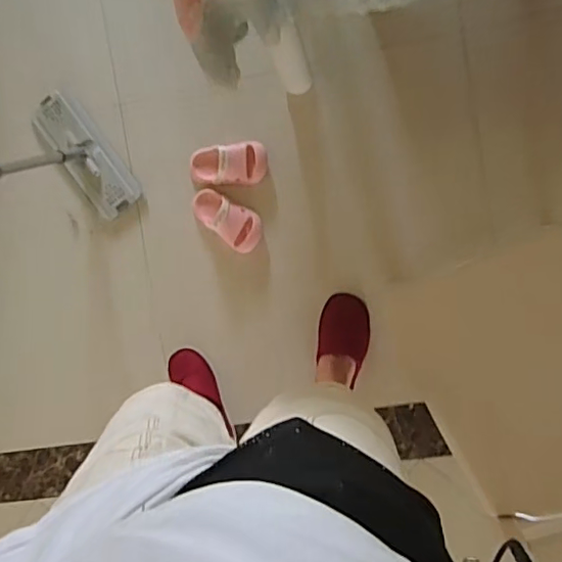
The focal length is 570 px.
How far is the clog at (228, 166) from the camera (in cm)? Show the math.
Endpoints: (190, 168), (267, 161)
Actual span ≈ 17.5 cm
Apparent span = √((267 - 190)² + (168 - 161)²) = 77 px
Depth = focal length × actual span / apparent span = 570 × 17.5 / 77 = 129.5 cm
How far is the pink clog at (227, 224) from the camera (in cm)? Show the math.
Endpoints: (197, 192), (258, 243)
Actual span ≈ 18.2 cm
Apparent span = √((258 - 197)² + (243 - 192)²) = 80 px
Depth = focal length × actual span / apparent span = 570 × 18.2 / 80 = 129.7 cm
